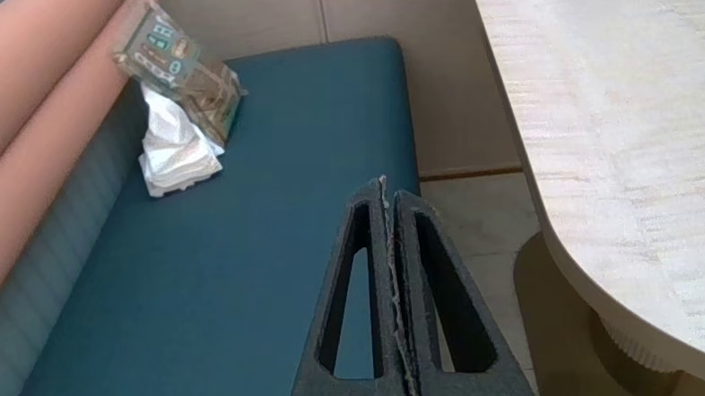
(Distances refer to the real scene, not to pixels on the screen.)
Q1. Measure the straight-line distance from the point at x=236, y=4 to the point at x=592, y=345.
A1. About 1.136 metres.

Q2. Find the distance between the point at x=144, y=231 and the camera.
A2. 0.963 metres.

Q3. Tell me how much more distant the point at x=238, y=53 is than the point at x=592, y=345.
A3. Roughly 0.387 metres farther from the camera.

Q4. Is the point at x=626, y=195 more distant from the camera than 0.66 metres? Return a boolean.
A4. false

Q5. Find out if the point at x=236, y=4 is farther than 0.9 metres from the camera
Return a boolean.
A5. true

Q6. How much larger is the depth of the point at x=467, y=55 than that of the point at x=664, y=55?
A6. by 0.996 metres

